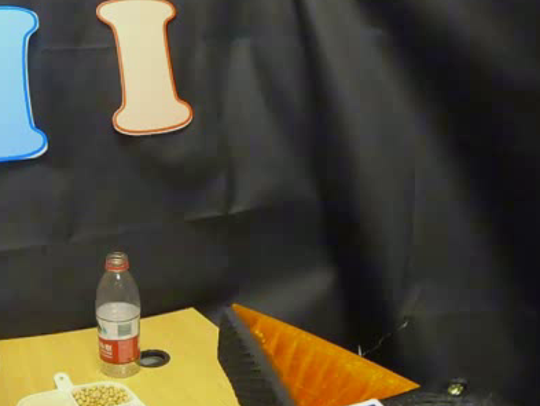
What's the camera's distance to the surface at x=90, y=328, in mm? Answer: 749 millimeters
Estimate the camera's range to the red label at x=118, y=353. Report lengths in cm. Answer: 57.4 centimeters
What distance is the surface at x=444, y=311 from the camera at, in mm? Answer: 791 millimeters
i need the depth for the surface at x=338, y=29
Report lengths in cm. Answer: 82.7 centimeters
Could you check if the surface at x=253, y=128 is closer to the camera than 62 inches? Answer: yes
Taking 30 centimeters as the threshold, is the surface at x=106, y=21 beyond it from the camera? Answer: yes
